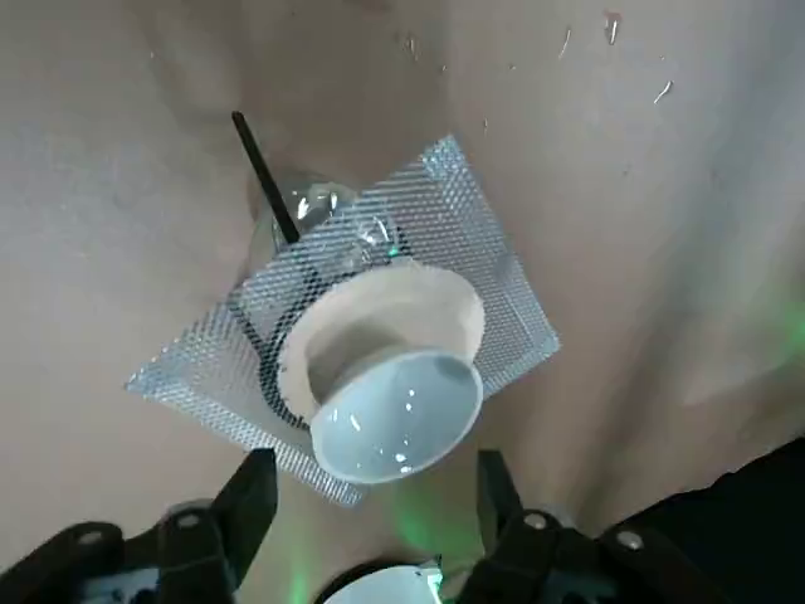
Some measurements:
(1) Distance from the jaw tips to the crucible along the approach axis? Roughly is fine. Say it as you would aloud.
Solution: Two centimetres
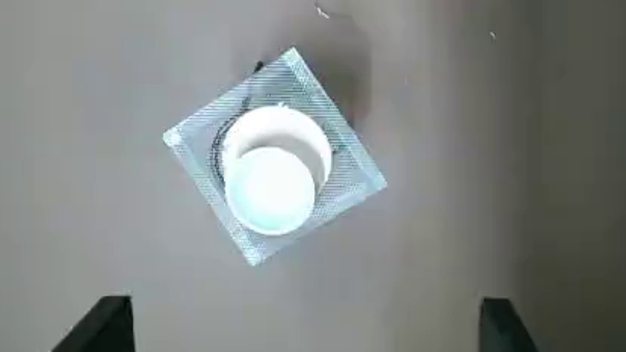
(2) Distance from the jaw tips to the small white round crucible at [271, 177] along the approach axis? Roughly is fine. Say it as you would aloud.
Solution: Twenty-seven centimetres
